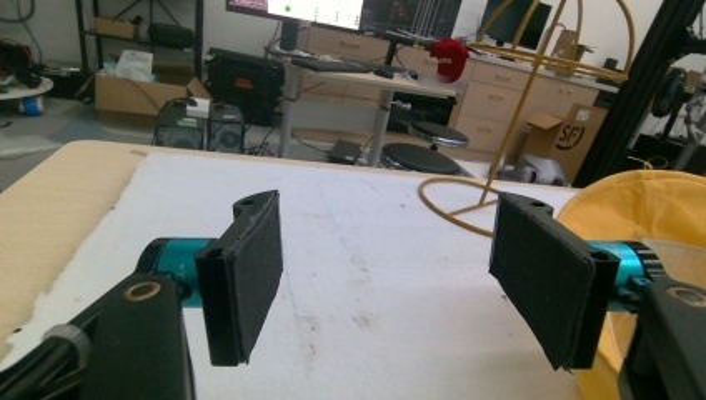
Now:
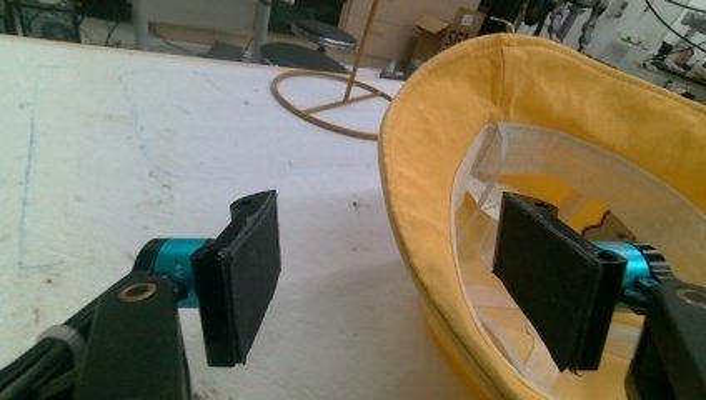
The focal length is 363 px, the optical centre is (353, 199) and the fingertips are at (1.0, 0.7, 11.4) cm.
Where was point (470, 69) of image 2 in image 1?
[614, 197]
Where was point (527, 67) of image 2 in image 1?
[666, 195]
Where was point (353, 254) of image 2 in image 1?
[510, 338]
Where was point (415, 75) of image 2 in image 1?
[569, 203]
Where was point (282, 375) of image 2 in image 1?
out of view
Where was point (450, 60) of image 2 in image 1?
[596, 191]
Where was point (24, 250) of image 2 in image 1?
[295, 306]
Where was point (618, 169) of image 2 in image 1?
out of view
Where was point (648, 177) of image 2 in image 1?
out of view
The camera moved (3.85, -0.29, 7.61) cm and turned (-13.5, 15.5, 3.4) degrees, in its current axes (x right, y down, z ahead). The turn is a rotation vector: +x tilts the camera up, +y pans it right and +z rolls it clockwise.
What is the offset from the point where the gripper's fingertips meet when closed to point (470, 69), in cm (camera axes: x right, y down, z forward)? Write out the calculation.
Match in image 1: (614, 197)
Lens distortion: small
With the camera's turn undone = (614, 197) rotated by (13.5, -15.5, -3.4) degrees = (489, 104)
Shift in y = 104 - 69 = 35 px
Pixels from centre = 104 - 199 = -95 px
Depth = (focal length * move down - pixels from centre * move ahead) / shift = (363 * (-0.29) - (-95) * 7.61) / 35 = (-105.27 - (-722.95)) / 35 = 617.68 / 35 = 17.6 cm
Right of the camera = (x - centre x) * depth / focal length = (470 - 353) * 17.6 / 363 = 5.7 cm
Down from the camera = (y - centre y) * depth / focal length = (69 - 199) * 17.6 / 363 = -6.3 cm
From the fingertips = (right, down, depth) - fingertips = (5.7, -6.3, 17.6) - (1.0, 0.7, 11.4) = (4.7, -7.0, 6.2) cm
Between the fingers? no
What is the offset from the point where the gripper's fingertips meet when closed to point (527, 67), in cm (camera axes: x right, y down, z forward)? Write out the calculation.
Match in image 1: (666, 195)
Lens distortion: small
With the camera's turn undone = (666, 195) rotated by (13.5, -15.5, -3.4) degrees = (528, 102)
Shift in y = 102 - 67 = 35 px
Pixels from centre = 102 - 199 = -97 px
Depth = (focal length * move down - pixels from centre * move ahead) / shift = (363 * (-0.29) - (-97) * 7.61) / 35 = (-105.27 - (-738.17)) / 35 = 632.9 / 35 = 18.1 cm
Right of the camera = (x - centre x) * depth / focal length = (527 - 353) * 18.1 / 363 = 8.7 cm
Down from the camera = (y - centre y) * depth / focal length = (67 - 199) * 18.1 / 363 = -6.6 cm
From the fingertips = (right, down, depth) - fingertips = (8.7, -6.6, 18.1) - (1.0, 0.7, 11.4) = (7.7, -7.3, 6.7) cm
Between the fingers? no
